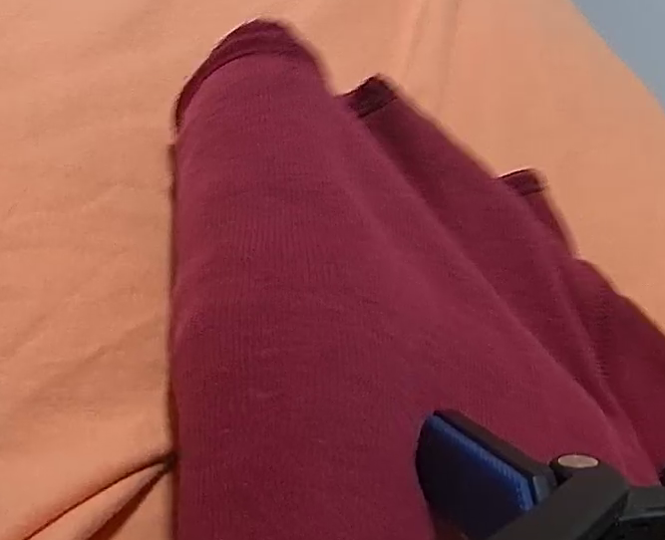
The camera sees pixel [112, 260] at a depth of 19.8cm.
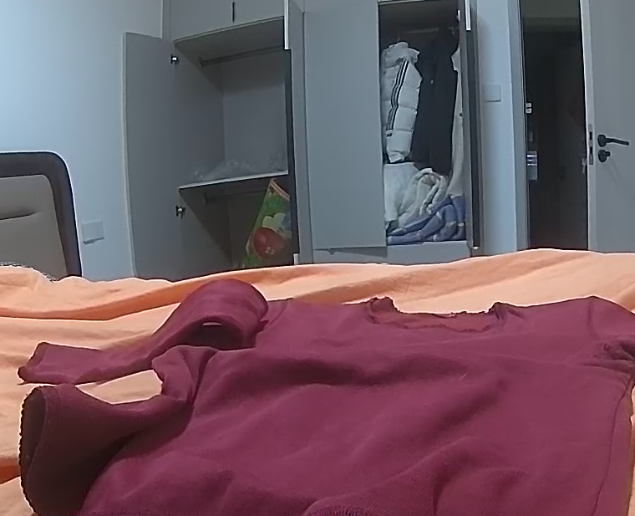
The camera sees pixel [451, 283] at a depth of 79.2cm.
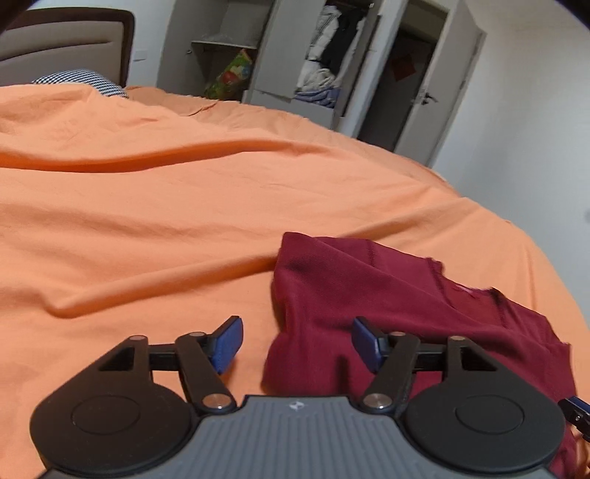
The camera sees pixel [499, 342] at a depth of 19.9cm.
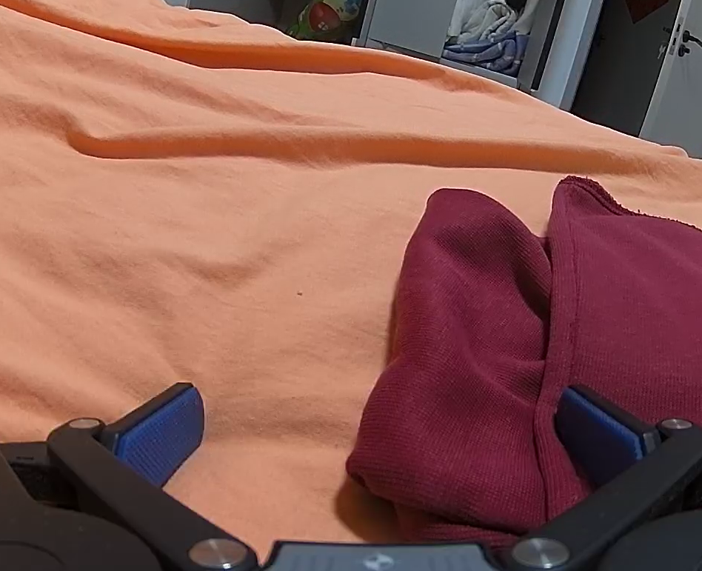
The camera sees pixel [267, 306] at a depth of 18.3cm.
